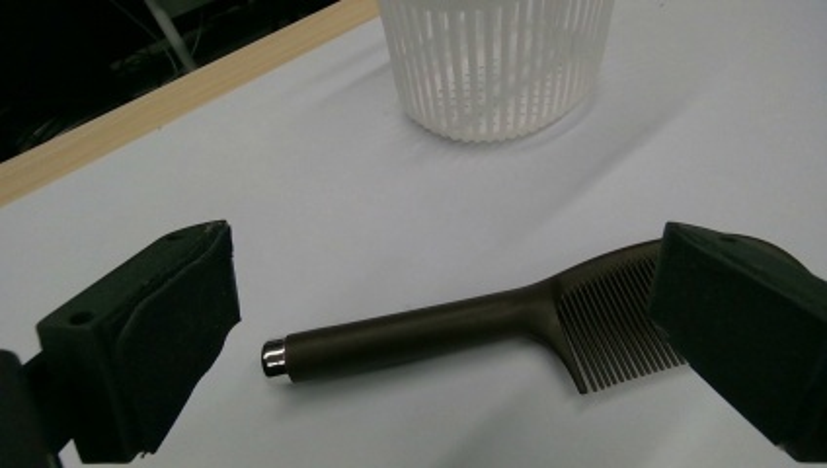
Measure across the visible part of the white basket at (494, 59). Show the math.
Real span ≈ 11.1 cm
Edge pixels: (394, 71), (595, 71)
Span in the image = 595 - 394 = 201 px
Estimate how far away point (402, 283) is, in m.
0.192
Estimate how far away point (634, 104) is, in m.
0.246
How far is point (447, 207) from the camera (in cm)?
21.6
